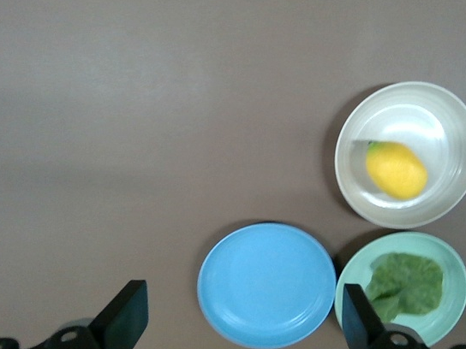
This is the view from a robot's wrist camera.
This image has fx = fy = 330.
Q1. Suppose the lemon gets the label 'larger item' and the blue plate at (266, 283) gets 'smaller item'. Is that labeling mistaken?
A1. Yes

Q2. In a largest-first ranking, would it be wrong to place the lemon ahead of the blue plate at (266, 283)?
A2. Yes

